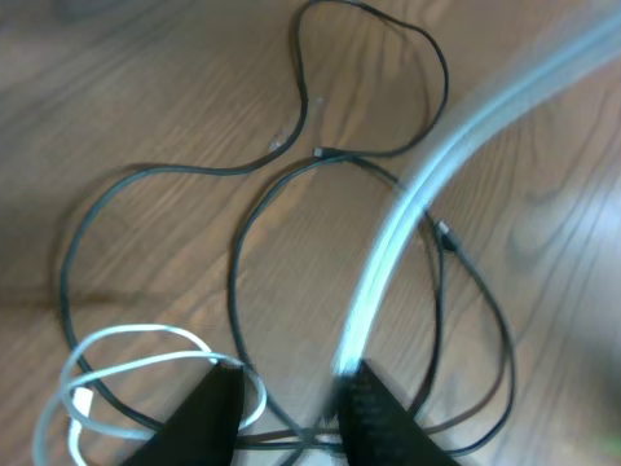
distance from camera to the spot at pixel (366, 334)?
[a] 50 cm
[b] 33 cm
b
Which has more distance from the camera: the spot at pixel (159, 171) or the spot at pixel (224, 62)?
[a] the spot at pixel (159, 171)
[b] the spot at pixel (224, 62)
b
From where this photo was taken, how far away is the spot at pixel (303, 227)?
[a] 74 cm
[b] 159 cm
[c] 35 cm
c
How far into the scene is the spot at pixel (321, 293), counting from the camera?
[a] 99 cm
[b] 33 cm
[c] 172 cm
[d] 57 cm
b
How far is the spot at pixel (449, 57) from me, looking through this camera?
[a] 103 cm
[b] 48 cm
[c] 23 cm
b
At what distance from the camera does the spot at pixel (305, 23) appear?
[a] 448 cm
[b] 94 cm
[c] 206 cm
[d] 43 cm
d
